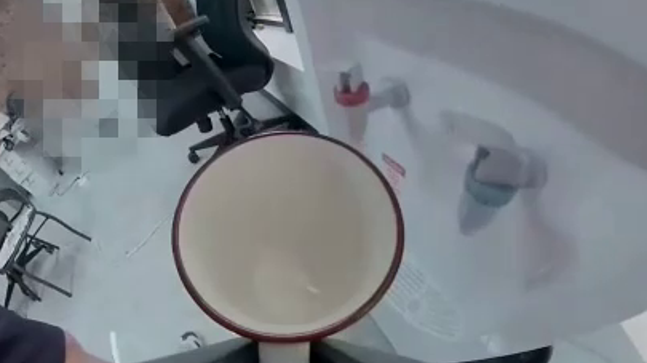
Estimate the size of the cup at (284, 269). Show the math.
True span ≈ 8.6 cm
Endpoints: (212, 317), (394, 199)
Span in pixels = sqrt((394 - 212)^2 + (317 - 199)^2) = 217 px
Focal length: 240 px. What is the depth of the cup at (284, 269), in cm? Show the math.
Depth = focal length * true span / span in pixels = 240 * 8.6 / 217 = 9.5 cm
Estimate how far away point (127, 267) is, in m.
1.118
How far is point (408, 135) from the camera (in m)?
0.175
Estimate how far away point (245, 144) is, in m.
0.106
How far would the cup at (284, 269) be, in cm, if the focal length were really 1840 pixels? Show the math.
Depth = focal length * true span / span in pixels = 1840 * 8.6 / 217 = 72.9 cm
